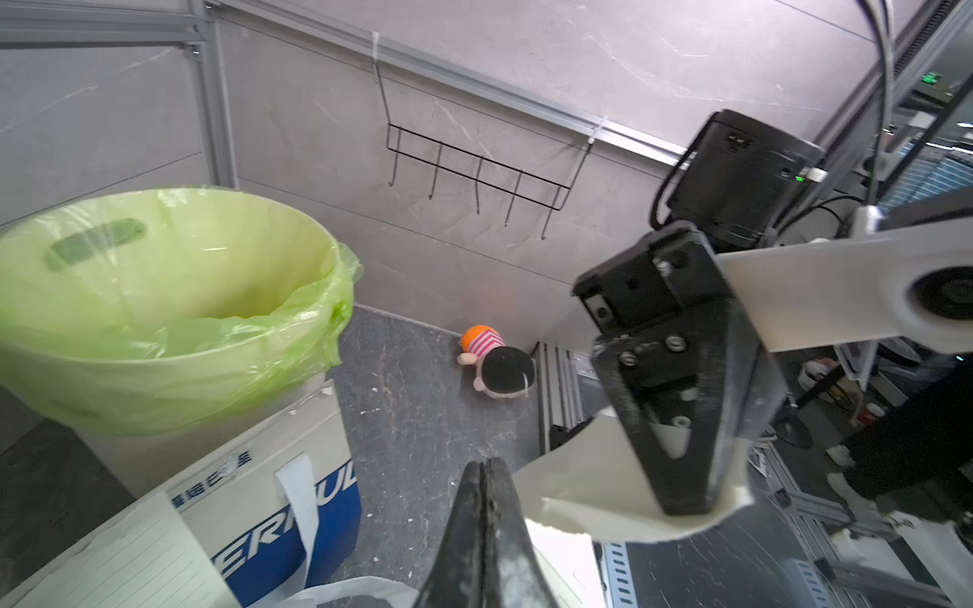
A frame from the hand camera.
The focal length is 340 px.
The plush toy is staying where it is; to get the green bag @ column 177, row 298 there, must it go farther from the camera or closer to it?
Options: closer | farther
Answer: farther
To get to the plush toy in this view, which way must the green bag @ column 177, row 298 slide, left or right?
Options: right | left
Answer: right
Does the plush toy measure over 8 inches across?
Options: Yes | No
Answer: No
